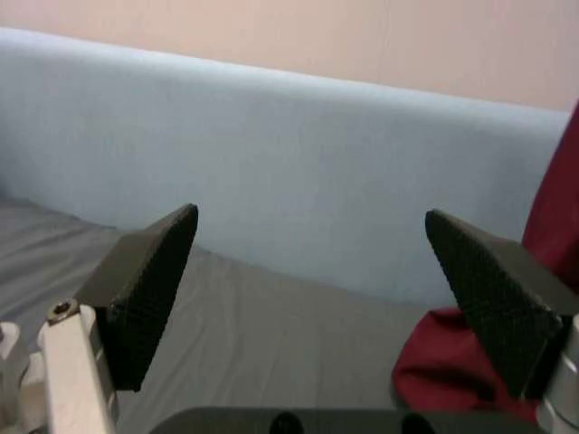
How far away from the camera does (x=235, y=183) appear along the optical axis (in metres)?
0.74

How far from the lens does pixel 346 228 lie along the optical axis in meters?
0.71

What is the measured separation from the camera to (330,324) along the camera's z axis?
55.0cm

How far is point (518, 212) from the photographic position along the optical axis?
642mm

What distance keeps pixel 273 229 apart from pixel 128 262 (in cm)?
65.5

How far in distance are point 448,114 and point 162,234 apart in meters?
0.69

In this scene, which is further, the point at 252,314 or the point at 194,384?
the point at 252,314

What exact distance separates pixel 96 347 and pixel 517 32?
0.92 m

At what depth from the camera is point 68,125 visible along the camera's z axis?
799 millimetres

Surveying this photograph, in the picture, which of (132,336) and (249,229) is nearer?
(132,336)

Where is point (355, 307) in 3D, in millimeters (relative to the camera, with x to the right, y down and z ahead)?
(143, 140, 623)

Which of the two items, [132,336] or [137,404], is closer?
[132,336]

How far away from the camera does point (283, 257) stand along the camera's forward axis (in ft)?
2.47

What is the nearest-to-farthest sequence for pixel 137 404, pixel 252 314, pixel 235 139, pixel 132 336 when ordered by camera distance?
pixel 132 336 < pixel 137 404 < pixel 252 314 < pixel 235 139

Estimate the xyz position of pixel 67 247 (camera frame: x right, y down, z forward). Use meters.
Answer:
(-0.474, 0.045, 0.630)

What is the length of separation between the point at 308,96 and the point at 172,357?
1.614ft

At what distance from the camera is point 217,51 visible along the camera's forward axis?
0.83 metres

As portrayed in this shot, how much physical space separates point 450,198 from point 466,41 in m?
0.30

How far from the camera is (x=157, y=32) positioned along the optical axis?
0.84 m

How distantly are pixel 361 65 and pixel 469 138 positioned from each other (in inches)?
11.70

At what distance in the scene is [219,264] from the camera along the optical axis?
688mm

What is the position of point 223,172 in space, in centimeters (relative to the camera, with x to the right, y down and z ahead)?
(-16.3, -8.9, 74.4)

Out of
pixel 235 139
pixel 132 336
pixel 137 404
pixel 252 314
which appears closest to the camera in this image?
pixel 132 336
